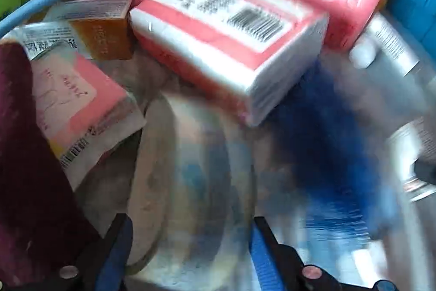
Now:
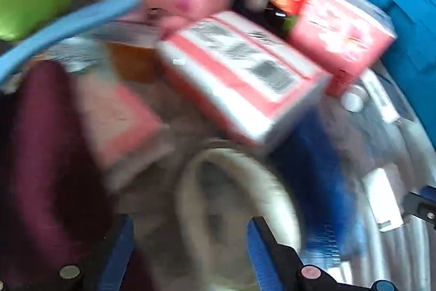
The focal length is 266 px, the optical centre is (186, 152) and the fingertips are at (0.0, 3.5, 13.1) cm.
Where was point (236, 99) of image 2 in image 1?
[216, 55]
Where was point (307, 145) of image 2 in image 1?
[313, 105]
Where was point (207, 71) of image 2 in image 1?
[180, 30]
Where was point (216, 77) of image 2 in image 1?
[191, 35]
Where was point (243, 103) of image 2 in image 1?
[224, 59]
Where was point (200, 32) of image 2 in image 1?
out of view
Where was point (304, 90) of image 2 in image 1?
[295, 35]
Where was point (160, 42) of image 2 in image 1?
[130, 11]
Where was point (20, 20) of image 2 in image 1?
out of view
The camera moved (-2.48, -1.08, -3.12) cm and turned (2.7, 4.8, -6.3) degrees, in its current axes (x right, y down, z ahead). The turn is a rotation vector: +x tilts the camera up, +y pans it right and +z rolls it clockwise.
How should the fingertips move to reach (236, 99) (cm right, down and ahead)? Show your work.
Match in image 1: (216, 55)
Lens distortion: small
With the camera's turn undone = (216, 55) rotated by (-2.7, -4.8, 6.3) degrees = (203, 72)
Parallax in x = 203 − 236 = -33 px
Pixels from centre = 203 − 186 = 17 px
Depth = (focal length × move right − pixels from centre × move ahead) ÷ parallax = (266 × (-2.48) − 17 × (-3.12)) ÷ (-33) = (-659.68 − (-53.04)) ÷ (-33) = -606.64 ÷ (-33) = 18.4 cm
Right of the camera = (x − centre x) × depth ÷ focal length = (236 − 186) × 18.4 ÷ 266 = 3.5 cm
Down from the camera = (y − centre y) × depth ÷ focal length = (99 − 152) × 18.4 ÷ 266 = -3.7 cm
From the fingertips = (right, down, depth) − fingertips = (3.5, -3.7, 18.4) − (0.0, 3.5, 13.1) = (3.5, -7.2, 5.3) cm
If I closed now, would that point be between the fingertips? no
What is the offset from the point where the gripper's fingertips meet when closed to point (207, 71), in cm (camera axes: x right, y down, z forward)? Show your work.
Match in image 1: (180, 30)
Lens distortion: noticeable, but triangulation still works here
With the camera's turn undone = (180, 30) rotated by (-2.7, -4.8, 6.3) degrees = (171, 43)
Parallax in x = 171 − 207 = -36 px
Pixels from centre = 171 − 186 = -15 px
Depth = (focal length × move right − pixels from centre × move ahead) ÷ parallax = (266 × (-2.48) − (-15) × (-3.12)) ÷ (-36) = (-659.68 − 46.8) ÷ (-36) = -706.48 ÷ (-36) = 19.6 cm
Right of the camera ≈ 1.5 cm
Down from the camera ≈ -6.2 cm
From the fingertips = (right, down, depth) − fingertips = (1.5, -6.2, 19.6) − (0.0, 3.5, 13.1) = (1.5, -9.7, 6.5) cm
If I closed now, would that point be between the fingertips? no
